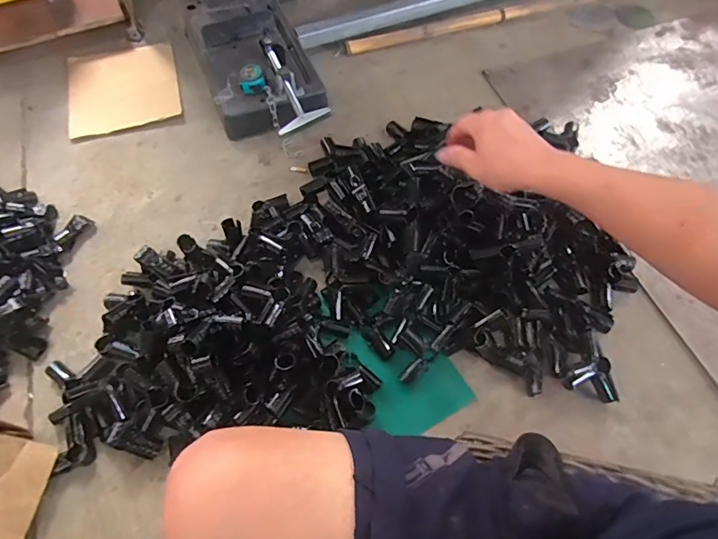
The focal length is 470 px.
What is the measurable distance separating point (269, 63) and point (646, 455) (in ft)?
3.63

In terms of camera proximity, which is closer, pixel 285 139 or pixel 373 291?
pixel 373 291

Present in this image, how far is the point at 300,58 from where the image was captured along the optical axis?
46.02 inches

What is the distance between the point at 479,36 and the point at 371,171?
0.58 metres

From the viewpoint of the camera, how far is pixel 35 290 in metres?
0.89

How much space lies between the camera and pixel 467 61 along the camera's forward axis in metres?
1.23

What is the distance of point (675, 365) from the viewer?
0.86m

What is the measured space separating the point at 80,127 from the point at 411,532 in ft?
3.85

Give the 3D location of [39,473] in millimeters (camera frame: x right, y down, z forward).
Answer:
(-493, 315, 732)

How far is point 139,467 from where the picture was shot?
75.6 centimetres

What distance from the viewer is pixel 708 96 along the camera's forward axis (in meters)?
1.18

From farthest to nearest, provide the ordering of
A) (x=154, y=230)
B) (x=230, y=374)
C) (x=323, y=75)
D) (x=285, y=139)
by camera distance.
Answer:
(x=323, y=75)
(x=285, y=139)
(x=154, y=230)
(x=230, y=374)

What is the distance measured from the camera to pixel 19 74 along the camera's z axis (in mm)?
1233

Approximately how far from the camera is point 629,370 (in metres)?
0.86

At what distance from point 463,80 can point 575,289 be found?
1.994 feet

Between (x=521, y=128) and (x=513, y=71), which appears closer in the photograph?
(x=521, y=128)

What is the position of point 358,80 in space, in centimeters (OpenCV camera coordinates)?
(-0.2, -49.1, 123.3)

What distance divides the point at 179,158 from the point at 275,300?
0.51 metres

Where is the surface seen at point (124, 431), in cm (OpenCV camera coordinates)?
(-36.0, 24.8, 72.8)

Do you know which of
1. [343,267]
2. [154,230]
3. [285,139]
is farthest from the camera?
[285,139]

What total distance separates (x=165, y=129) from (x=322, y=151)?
39.1 cm

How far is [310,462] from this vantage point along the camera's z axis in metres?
0.39

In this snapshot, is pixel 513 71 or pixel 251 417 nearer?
pixel 251 417
